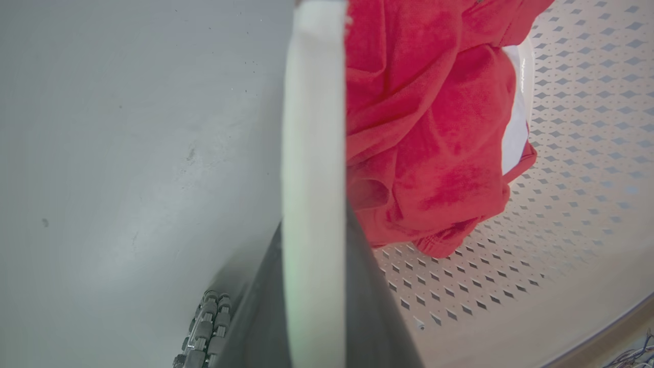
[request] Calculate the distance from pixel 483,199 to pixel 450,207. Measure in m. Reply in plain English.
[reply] Measured point to point, pixel 483,199 and pixel 450,207 are 0.025 m apart.
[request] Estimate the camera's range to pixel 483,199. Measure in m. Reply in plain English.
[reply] The depth of pixel 483,199 is 0.180 m.
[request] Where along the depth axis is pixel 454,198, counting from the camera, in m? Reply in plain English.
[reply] The estimated depth of pixel 454,198 from the camera is 0.179 m.
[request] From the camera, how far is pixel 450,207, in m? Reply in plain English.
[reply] The z-distance from the camera to pixel 450,207 is 0.181 m.
